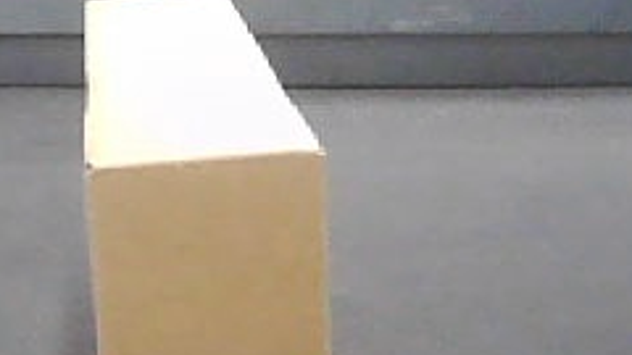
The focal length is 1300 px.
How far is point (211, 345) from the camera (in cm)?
29.7
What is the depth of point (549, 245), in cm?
66.0
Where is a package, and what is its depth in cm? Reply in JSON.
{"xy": [209, 180], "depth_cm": 28.5}
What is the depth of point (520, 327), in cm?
56.3
